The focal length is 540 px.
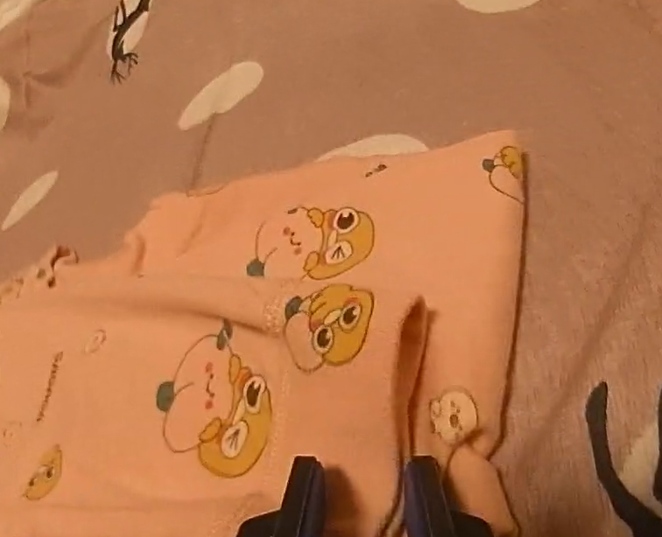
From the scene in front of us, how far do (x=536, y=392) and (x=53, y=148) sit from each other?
18.46 inches

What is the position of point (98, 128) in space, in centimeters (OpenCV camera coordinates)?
(-19.4, -12.1, 41.5)

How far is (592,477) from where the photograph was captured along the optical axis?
97 millimetres

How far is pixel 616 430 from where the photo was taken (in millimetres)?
101

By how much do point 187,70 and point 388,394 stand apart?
0.352 m

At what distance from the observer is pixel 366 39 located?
0.306m

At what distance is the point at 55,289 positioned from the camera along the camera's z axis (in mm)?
244

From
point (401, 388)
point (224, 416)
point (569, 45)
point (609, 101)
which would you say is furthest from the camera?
point (569, 45)

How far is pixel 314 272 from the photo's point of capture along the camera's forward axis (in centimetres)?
16.9

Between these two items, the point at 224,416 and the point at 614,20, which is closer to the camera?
the point at 224,416

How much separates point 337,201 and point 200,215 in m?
0.063

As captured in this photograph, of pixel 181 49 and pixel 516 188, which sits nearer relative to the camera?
pixel 516 188

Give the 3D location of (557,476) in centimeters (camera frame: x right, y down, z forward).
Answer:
(4.7, 4.3, 10.0)

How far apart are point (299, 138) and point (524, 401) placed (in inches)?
7.22

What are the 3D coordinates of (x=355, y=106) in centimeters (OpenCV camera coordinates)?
(1.1, -8.0, 25.9)

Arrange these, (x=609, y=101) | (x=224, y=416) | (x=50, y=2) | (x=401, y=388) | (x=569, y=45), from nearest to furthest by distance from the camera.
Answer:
1. (x=401, y=388)
2. (x=224, y=416)
3. (x=609, y=101)
4. (x=569, y=45)
5. (x=50, y=2)

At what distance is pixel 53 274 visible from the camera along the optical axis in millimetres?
265

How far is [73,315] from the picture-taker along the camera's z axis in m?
0.214

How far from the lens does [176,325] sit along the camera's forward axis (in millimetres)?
175

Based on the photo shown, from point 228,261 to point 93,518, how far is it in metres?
0.100

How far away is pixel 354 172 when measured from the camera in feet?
0.637

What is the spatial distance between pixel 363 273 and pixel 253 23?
0.286 metres
